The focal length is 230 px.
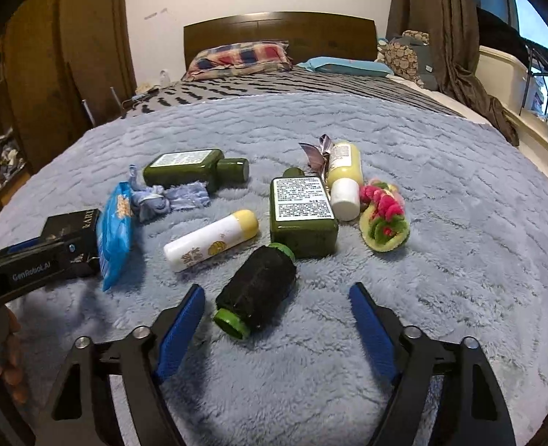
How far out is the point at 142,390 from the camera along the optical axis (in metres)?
0.042

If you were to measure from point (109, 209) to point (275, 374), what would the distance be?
0.534 ft

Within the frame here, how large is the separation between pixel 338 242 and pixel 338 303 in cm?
4.5

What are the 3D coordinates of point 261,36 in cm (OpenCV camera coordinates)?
(-9.3, -135.1, 122.3)

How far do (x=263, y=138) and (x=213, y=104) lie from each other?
306mm

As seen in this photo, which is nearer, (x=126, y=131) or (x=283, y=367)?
(x=283, y=367)

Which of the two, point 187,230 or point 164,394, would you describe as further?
point 187,230

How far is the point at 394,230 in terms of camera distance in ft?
0.407

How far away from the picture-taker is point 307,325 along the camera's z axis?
0.104 m

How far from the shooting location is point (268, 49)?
1.049 m

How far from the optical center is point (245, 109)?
42.4 cm

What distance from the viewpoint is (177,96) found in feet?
2.760

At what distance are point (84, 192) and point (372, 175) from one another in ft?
1.179

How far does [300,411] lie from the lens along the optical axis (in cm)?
7.2

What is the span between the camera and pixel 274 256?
114 millimetres

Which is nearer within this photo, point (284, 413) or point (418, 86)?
point (284, 413)

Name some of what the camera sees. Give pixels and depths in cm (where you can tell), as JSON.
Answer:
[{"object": "purple wrapper", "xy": [317, 151]}, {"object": "yellow bottle", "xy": [343, 175], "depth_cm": 16.9}, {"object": "yellow cap", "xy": [246, 224], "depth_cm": 14.8}, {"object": "crumpled blue cloth", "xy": [173, 201], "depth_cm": 18.6}]

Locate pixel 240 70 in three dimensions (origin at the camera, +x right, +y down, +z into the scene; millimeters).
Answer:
(-194, -896, 1103)
